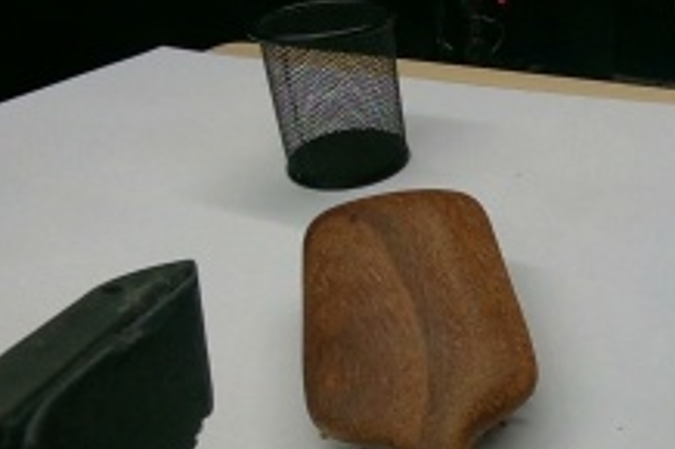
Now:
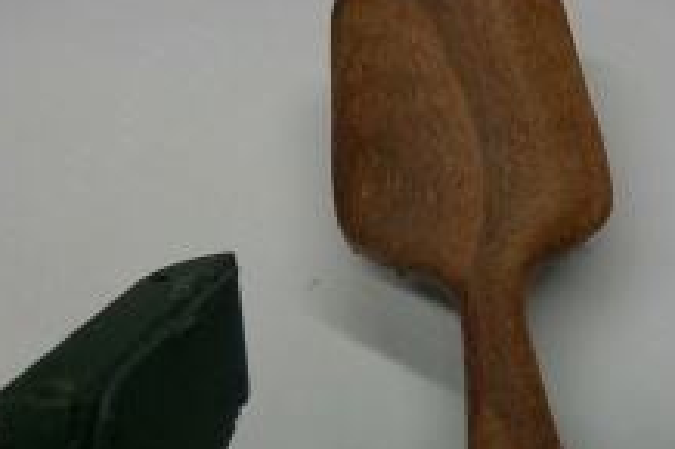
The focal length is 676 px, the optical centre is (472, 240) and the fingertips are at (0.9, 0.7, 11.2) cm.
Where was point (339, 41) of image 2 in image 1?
[309, 262]
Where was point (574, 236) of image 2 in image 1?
[505, 405]
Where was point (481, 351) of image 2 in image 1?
out of view
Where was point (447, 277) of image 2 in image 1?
[398, 445]
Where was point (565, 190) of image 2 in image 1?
[495, 367]
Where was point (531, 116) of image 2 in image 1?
[464, 310]
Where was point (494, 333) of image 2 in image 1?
out of view
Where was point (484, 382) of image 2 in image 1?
out of view
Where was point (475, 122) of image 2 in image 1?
[419, 318]
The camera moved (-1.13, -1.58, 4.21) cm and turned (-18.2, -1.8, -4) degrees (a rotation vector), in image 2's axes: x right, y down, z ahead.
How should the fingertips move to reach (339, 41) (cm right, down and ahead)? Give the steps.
In image 1: (309, 262)
Lens distortion: small, but the point shifts too little to triangulate reliably
Depth ≈ 22.7 cm
Right of the camera = (x − centre x) × depth / focal length = (339 − 472) × 22.7 / 676 = -4.5 cm
Down from the camera = (y − centre y) × depth / focal length = (41 − 240) × 22.7 / 676 = -6.7 cm
From the fingertips = (right, down, depth) − fingertips = (-4.5, -6.7, 22.7) − (0.9, 0.7, 11.2) = (-5.4, -7.4, 11.5) cm
Between the fingers? no
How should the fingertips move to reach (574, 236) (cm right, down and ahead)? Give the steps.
In image 1: (505, 405)
Lens distortion: small
Without the rotation = (505, 405) rotated by (18.2, 1.8, 4) degrees = (521, 190)
Shift in x = 521 − 574 = -53 px
Pixels from centre = 521 − 472 = 49 px
Depth = (focal length × move right − pixels from centre × move ahead) / shift = (676 × (-1.13) − 49 × 4.21) / (-53) = (-763.88 − 206.29) / (-53) = -970.17 / (-53) = 18.3 cm
Right of the camera = (x − centre x) × depth / focal length = (574 − 472) × 18.3 / 676 = 2.8 cm
Down from the camera = (y − centre y) × depth / focal length = (236 − 240) × 18.3 / 676 = -0.1 cm
From the fingertips = (right, down, depth) − fingertips = (2.8, -0.1, 18.3) − (0.9, 0.7, 11.2) = (1.9, -0.8, 7.1) cm
Between the fingers? no
